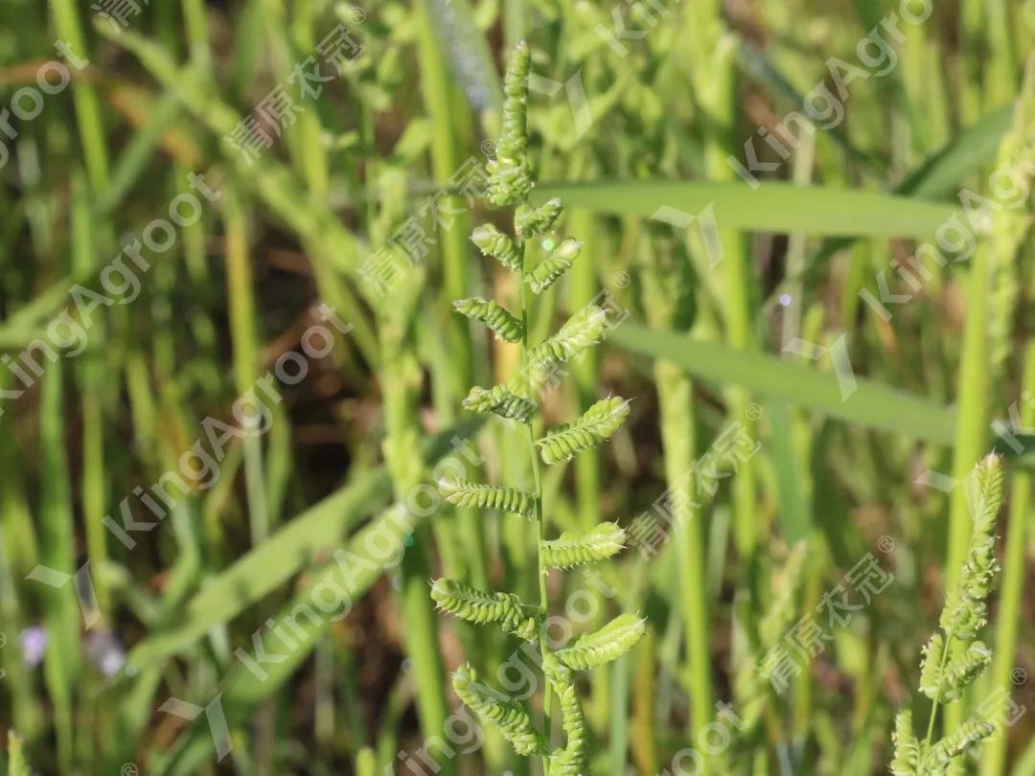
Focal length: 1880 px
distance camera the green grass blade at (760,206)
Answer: 25.0 centimeters.
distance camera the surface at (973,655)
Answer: 18.5 centimeters.
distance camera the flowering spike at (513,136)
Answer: 16.9 centimeters.
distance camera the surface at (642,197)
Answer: 25.1 centimeters.
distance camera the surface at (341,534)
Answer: 28.1 centimeters.
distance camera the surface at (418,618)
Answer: 25.7 centimeters.
